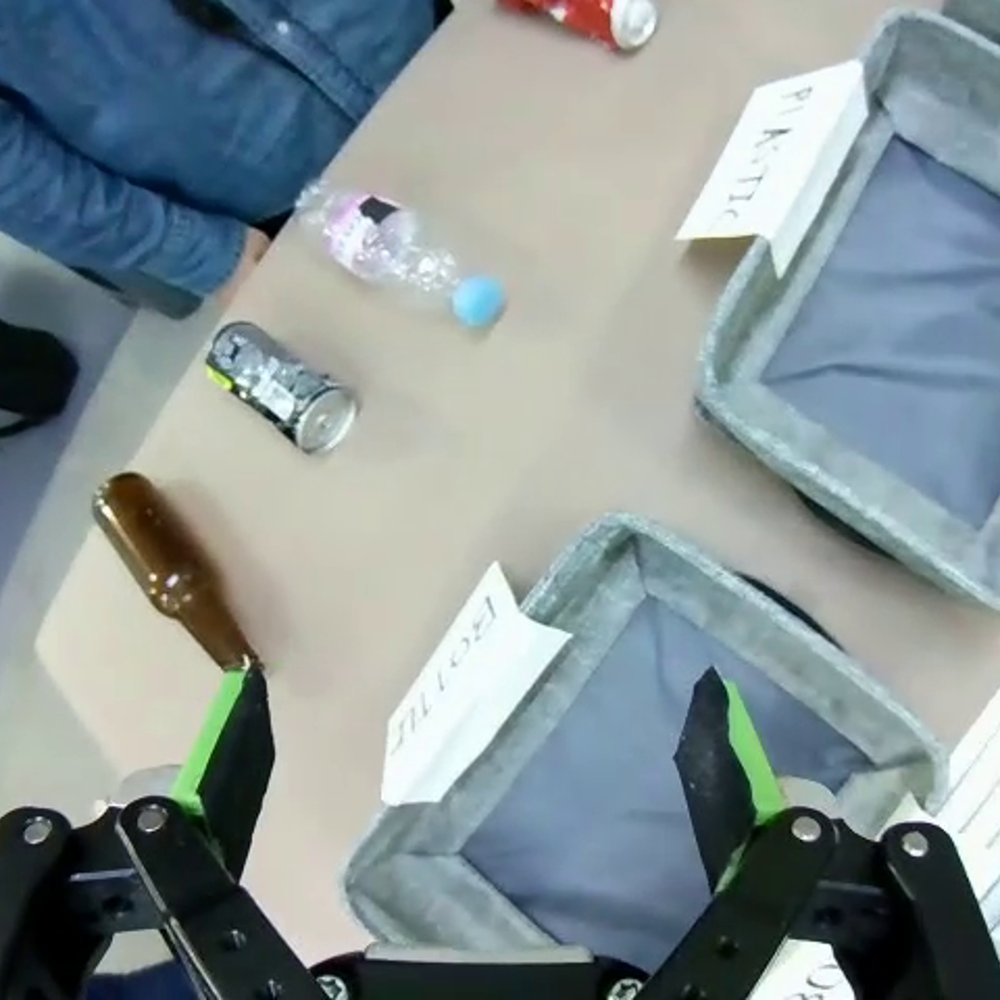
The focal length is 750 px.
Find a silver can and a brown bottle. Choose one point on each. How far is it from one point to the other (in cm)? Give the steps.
Silver can: at (251, 365), depth: about 50.8 cm
Brown bottle: at (163, 557), depth: about 53.3 cm
Difference in the image plane: about 15.3 cm
Depth difference = 53.3 - 50.8 = 2.5 cm
Straight-line distance = sqrt(difference in the image plane^2 + depth difference^2) = sqrt(15.3^2 + 2.5^2) = 15.5 cm
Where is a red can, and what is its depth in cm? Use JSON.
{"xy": [617, 30], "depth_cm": 44.1}
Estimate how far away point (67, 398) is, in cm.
170.1
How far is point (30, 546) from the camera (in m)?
1.708
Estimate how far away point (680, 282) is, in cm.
44.4
